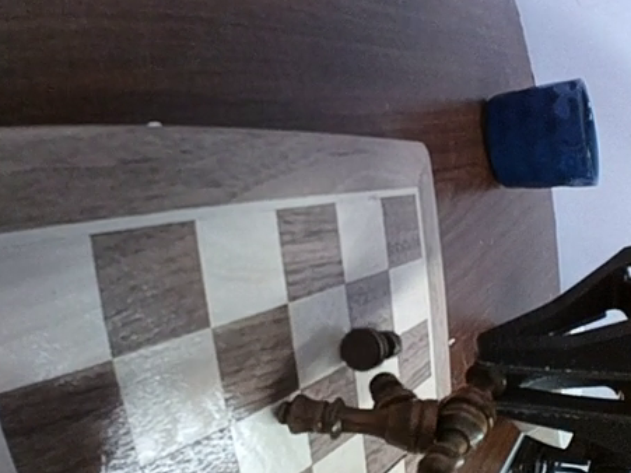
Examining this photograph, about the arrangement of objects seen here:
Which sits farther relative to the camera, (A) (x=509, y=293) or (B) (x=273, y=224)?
(A) (x=509, y=293)

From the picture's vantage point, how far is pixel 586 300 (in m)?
0.152

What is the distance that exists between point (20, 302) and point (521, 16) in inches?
26.25

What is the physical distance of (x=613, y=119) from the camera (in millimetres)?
527

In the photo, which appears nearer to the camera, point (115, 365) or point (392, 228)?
point (115, 365)

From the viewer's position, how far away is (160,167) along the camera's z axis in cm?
11.6

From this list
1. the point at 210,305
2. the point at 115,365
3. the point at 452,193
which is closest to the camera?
the point at 115,365

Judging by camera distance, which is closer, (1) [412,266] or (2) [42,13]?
(2) [42,13]

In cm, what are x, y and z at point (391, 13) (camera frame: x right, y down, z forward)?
(4.6, -13.6, 26.3)

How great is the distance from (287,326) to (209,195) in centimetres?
4.9

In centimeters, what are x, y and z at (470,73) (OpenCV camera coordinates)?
(12.7, -13.4, 35.8)

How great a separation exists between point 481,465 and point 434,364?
0.656 ft

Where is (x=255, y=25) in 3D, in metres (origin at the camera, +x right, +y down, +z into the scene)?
(-0.024, -0.085, 0.177)

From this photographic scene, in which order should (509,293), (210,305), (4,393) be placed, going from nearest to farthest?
(4,393), (210,305), (509,293)

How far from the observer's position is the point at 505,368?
0.456ft

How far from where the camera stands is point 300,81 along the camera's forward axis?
19.5 centimetres

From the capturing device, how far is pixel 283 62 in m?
0.188

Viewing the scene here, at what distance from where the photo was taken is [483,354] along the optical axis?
144 millimetres

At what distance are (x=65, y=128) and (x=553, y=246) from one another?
591 millimetres

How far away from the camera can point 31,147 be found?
89 millimetres

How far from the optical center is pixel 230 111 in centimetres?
16.6

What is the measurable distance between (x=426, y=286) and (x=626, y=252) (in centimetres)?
9.6
